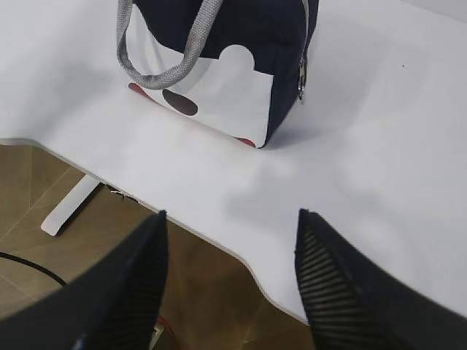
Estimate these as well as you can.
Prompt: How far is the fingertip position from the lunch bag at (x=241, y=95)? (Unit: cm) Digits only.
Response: 31.3

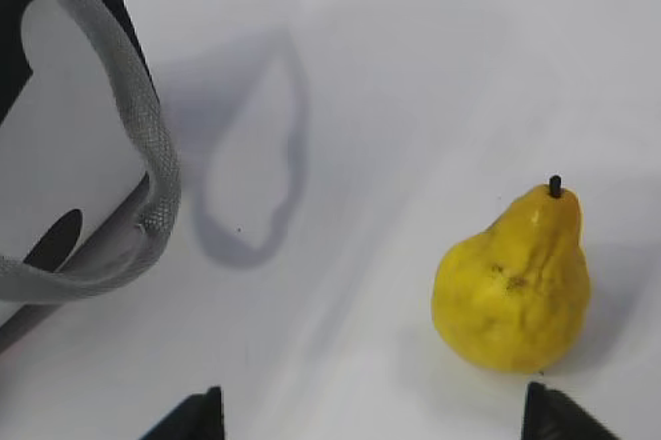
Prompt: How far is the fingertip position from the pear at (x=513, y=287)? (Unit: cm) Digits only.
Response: 16.5

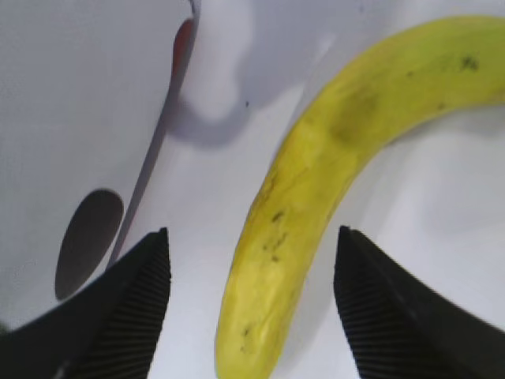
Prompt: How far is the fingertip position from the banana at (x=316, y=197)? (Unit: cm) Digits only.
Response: 3.8

